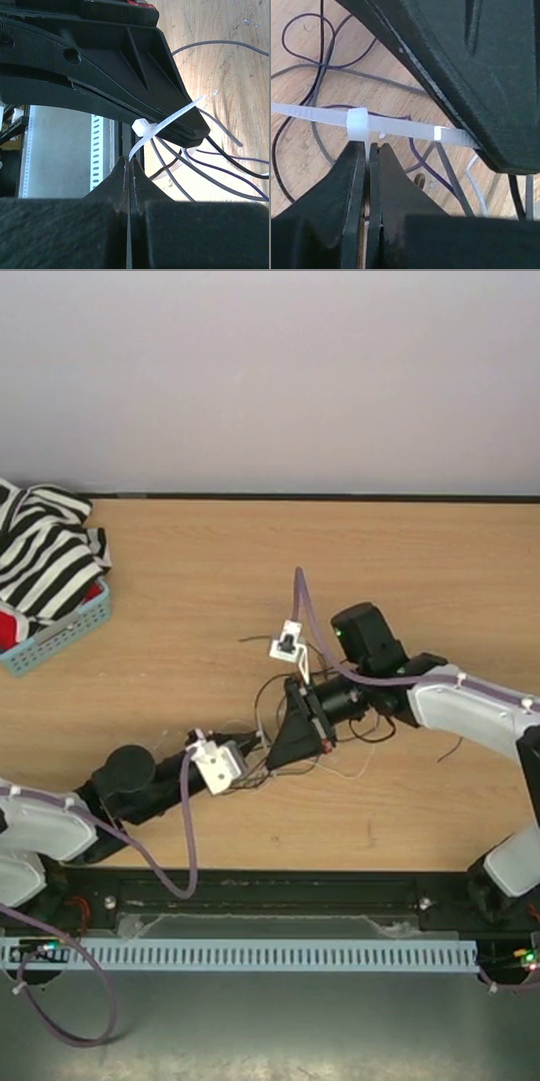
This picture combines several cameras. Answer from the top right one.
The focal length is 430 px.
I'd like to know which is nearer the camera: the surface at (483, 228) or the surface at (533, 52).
The surface at (483, 228)
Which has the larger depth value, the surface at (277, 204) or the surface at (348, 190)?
The surface at (277, 204)
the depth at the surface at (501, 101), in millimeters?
119 millimeters
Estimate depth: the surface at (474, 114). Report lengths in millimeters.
117 millimeters
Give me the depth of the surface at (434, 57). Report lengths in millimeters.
115 millimeters
